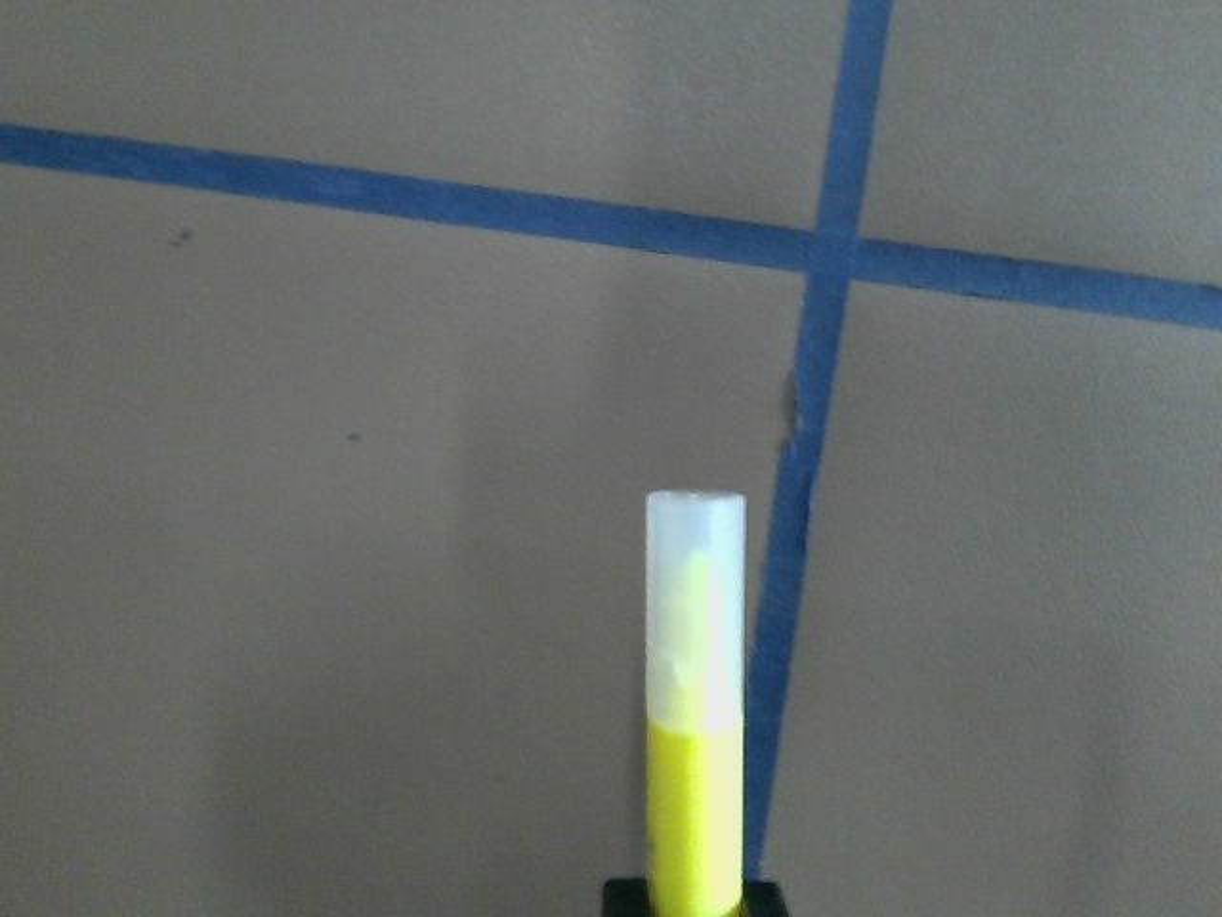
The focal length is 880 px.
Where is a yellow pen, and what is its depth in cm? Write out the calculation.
Location: (694, 526)
Opposite edges: (645, 703), (741, 704)
Span in pixels = sqrt((741 - 645)^2 + (704 - 703)^2) = 96 px
Actual span: about 1.4 cm
Depth = focal length * actual span / span in pixels = 880 * 1.4 / 96 = 12.8 cm
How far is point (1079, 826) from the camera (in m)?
0.211
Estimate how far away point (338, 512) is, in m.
0.221
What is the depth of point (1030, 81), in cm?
20.7
